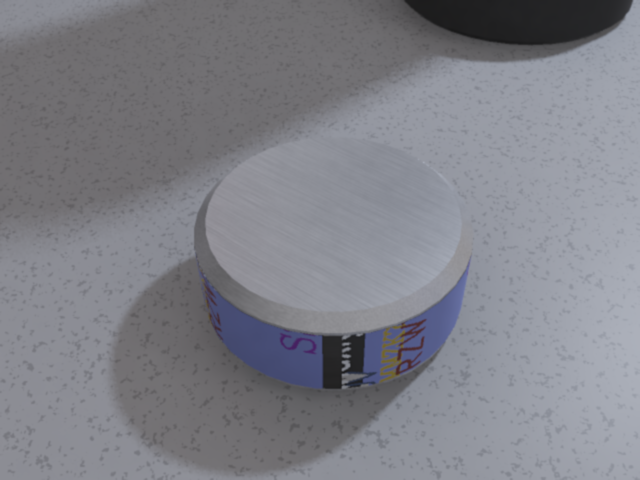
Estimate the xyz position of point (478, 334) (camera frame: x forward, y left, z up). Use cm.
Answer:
(22.7, -5.0, -3.0)

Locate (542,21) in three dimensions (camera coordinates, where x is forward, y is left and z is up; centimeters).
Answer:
(34.1, -10.6, 10.4)

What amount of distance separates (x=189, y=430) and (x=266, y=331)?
3.8 centimetres

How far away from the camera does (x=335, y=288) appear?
0.640ft

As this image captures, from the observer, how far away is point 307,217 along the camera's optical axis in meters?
0.21

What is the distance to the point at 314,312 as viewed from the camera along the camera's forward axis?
19.0cm

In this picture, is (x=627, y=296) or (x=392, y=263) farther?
(x=627, y=296)

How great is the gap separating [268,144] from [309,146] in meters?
0.06

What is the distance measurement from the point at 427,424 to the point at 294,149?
0.10 meters

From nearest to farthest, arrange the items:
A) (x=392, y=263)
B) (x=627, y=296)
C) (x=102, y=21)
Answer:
(x=392, y=263) → (x=627, y=296) → (x=102, y=21)

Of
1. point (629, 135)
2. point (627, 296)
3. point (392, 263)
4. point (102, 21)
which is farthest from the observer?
point (102, 21)

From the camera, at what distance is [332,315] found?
7.45 inches

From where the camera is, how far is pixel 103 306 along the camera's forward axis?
0.24 m

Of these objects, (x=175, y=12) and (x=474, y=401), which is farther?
(x=175, y=12)

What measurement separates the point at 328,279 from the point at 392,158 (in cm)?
5.8

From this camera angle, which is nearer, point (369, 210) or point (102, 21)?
point (369, 210)

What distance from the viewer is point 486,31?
350 millimetres

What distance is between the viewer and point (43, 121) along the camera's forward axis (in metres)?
0.31

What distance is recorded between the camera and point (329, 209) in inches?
8.58

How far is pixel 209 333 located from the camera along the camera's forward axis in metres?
0.23

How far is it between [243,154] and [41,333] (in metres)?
0.11

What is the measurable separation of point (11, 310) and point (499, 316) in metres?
0.16

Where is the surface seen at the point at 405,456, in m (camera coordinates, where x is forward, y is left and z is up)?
(0.198, -0.024, -0.060)
